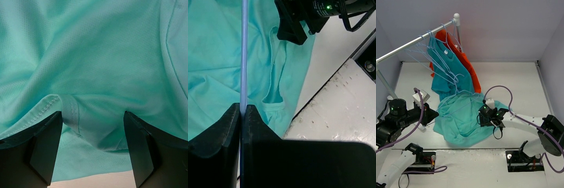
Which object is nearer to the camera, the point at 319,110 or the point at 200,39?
the point at 200,39

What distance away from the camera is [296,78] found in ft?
1.500

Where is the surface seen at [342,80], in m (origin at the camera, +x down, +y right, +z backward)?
(-0.033, 0.140, -0.524)

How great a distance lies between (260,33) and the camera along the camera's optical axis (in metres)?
0.448

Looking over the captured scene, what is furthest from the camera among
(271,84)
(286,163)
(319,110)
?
(319,110)

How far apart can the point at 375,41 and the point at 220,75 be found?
0.417m

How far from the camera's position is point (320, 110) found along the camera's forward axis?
0.485 m

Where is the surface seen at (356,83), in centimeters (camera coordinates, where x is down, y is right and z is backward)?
(-2.6, 17.7, -53.7)

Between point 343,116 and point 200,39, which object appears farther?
point 343,116

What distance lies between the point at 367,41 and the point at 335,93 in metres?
0.181

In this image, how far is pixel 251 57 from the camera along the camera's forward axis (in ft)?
1.424

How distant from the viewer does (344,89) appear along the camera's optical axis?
0.520 meters

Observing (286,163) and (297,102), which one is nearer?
(286,163)

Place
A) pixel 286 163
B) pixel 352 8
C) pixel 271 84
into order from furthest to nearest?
pixel 271 84 → pixel 352 8 → pixel 286 163

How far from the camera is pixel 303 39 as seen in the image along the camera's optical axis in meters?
0.405

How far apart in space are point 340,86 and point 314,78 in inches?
2.67

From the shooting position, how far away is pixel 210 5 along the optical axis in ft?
1.235

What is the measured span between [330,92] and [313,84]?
0.047m

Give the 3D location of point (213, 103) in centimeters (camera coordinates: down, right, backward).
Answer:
(1.7, -12.5, -37.5)

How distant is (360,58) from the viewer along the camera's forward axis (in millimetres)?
557

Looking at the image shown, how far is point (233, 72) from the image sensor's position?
16.23 inches

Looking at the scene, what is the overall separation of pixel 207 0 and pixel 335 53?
321mm

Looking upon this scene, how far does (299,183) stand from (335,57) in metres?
0.525
